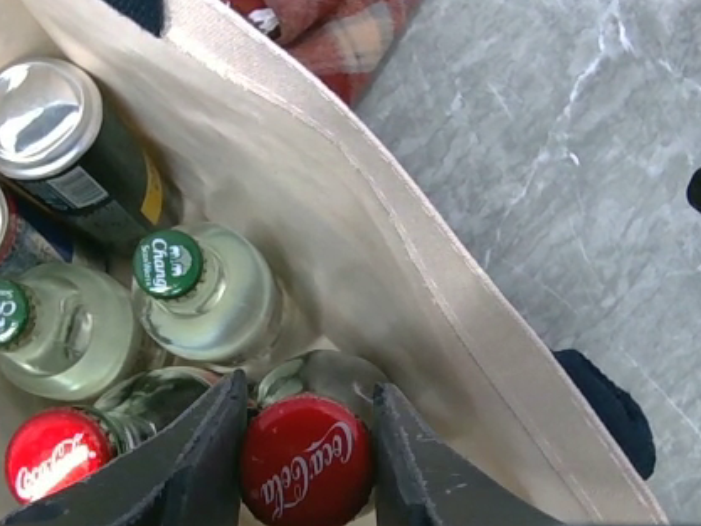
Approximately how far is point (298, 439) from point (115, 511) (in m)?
0.05

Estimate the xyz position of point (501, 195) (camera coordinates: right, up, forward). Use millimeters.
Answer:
(97, 43, 430)

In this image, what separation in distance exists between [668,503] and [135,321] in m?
0.33

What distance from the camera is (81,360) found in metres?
0.28

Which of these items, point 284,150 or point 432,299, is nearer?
point 432,299

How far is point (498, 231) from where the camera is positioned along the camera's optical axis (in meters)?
0.43

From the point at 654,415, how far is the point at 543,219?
0.14 m

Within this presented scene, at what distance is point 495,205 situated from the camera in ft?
1.41

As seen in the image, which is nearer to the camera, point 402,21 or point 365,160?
point 365,160

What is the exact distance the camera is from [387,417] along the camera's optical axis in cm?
11.8

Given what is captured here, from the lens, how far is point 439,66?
1.468ft

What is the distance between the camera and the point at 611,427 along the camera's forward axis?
160 mm

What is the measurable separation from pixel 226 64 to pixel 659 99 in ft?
1.16

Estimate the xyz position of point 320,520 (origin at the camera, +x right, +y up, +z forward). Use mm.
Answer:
(-6, -48, 119)

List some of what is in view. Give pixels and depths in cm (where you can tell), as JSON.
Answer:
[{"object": "canvas bag", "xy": [358, 229]}, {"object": "red-capped cola bottle", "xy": [303, 464], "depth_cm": 12.0}]

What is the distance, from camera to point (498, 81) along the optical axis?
44.6cm

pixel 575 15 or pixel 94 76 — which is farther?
pixel 575 15

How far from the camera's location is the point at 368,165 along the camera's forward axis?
176 millimetres
